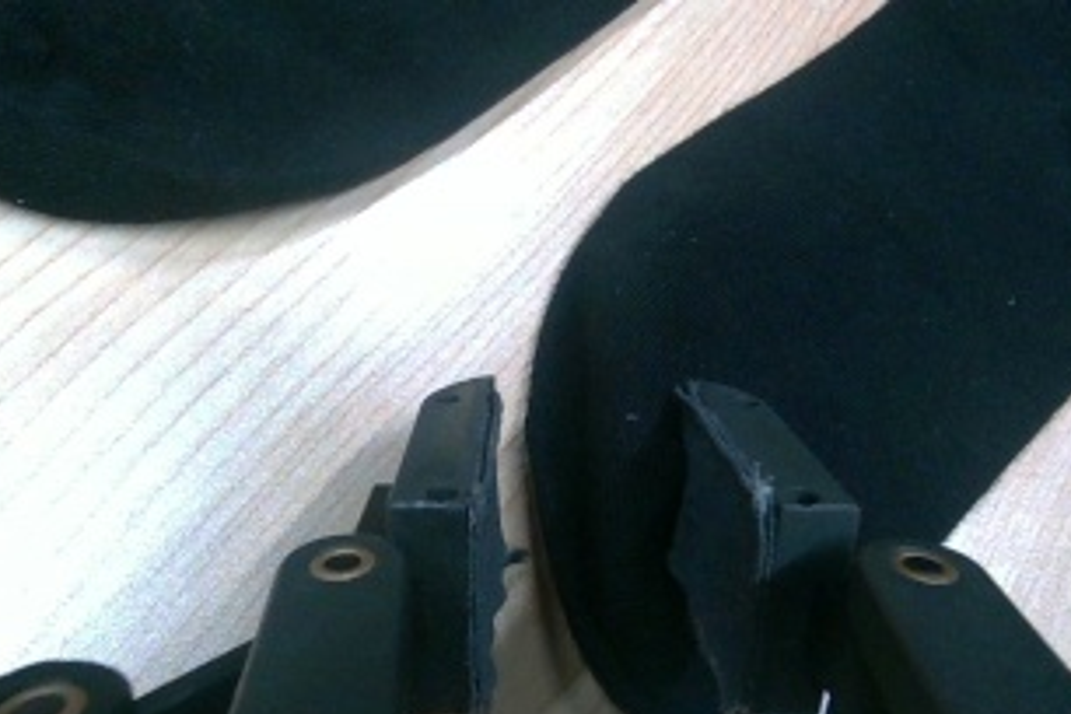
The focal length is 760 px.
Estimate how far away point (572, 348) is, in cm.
12.0
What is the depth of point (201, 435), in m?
0.11
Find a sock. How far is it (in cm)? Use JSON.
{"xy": [887, 257], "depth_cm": 13.8}
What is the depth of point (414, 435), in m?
0.09
